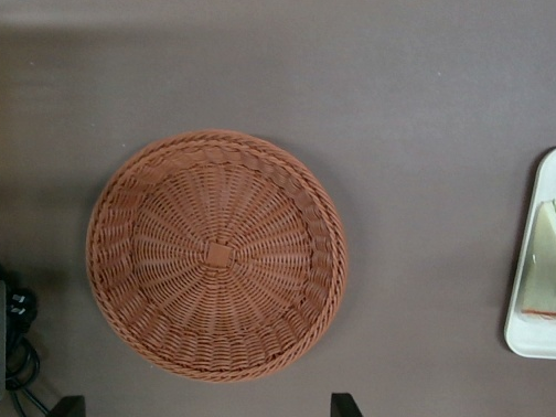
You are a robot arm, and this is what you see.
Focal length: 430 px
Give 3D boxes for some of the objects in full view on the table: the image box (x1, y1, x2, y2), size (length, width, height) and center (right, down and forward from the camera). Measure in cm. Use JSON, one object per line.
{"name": "round brown wicker basket", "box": [87, 130, 348, 382], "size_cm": [28.4, 28.1, 5.8], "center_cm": [-7.0, 5.7, 50.0]}

